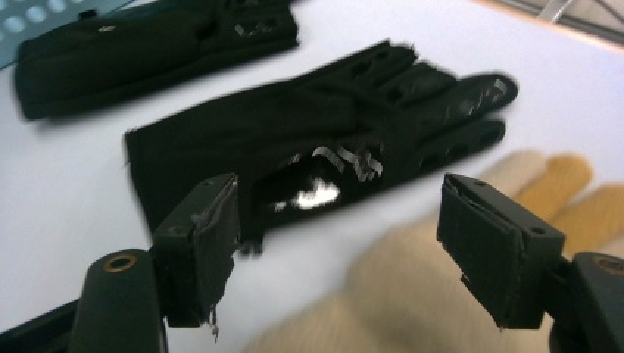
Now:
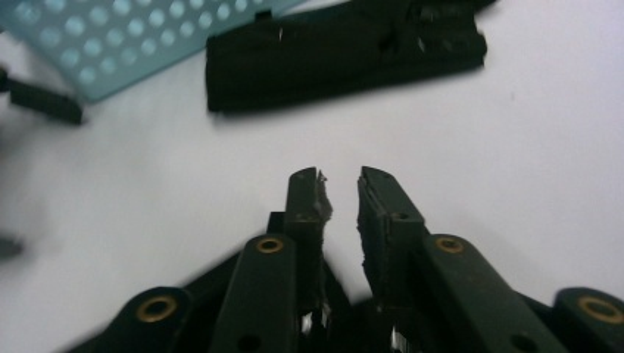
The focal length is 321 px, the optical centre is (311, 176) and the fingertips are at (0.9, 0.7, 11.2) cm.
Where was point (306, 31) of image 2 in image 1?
[126, 26]
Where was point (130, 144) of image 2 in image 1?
out of view
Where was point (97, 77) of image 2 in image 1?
out of view
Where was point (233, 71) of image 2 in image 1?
[47, 74]
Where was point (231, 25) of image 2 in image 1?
[52, 28]
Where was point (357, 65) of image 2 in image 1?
[179, 54]
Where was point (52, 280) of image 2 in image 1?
out of view
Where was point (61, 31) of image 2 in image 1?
out of view
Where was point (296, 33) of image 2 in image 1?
[115, 29]
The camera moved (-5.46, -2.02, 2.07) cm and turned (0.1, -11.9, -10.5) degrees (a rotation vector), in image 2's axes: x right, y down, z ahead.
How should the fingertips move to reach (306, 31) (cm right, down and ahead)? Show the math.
In image 1: (126, 26)
Lens distortion: small
With the camera's turn undone = (126, 26) rotated by (-0.1, 11.9, 10.5) degrees = (233, 16)
Parallax in x = 233 - 306 = -73 px
Pixels from centre = 233 - 311 = -78 px
Depth = (focal length * move right - pixels from centre * move ahead) / parallax = (321 * (-5.46) - (-78) * 2.07) / (-73) = (-1752.66 - (-161.46)) / (-73) = -1591.2 / (-73) = 21.8 cm
Right of the camera = (x - centre x) * depth / focal length = (306 - 311) * 21.8 / 321 = -0.3 cm
Down from the camera = (y - centre y) * depth / focal length = (31 - 176) * 21.8 / 321 = -9.8 cm
Offset = (right, down, depth) - fingertips = (-0.3, -9.8, 21.8) - (0.9, 0.7, 11.2) = (-1.2, -10.5, 10.6) cm
Between the fingers? no
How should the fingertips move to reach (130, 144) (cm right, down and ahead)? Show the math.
In image 1: out of view, so can't triangulate
Estimated depth ~ 21.2 cm
Right of the camera = (x - centre x) * depth / focal length = (130 - 311) * 21.2 / 321 = -12.0 cm
Down from the camera = (y - centre y) * depth / focal length = (144 - 176) * 21.2 / 321 = -2.1 cm
Offset = (right, down, depth) - fingertips = (-12.0, -2.1, 21.2) - (0.9, 0.7, 11.2) = (-12.9, -2.8, 10.0) cm
Between the fingers? no
